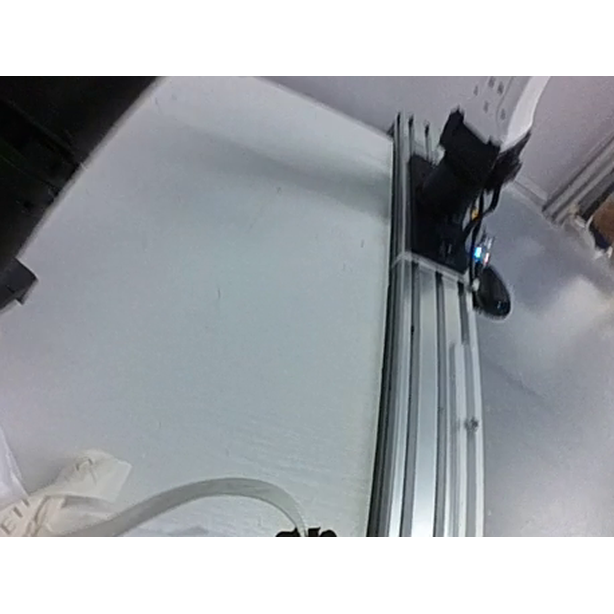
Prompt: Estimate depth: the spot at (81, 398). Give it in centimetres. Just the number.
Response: 26.7

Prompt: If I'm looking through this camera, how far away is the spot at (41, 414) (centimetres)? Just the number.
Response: 24.9

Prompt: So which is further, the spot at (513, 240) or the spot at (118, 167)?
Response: spot at (513, 240)

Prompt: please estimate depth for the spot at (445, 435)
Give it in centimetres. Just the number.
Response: 35.4

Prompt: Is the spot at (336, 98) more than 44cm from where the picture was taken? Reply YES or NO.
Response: YES

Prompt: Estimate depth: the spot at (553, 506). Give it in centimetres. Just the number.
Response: 36.0

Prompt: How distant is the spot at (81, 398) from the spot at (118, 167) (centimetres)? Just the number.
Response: 22.5

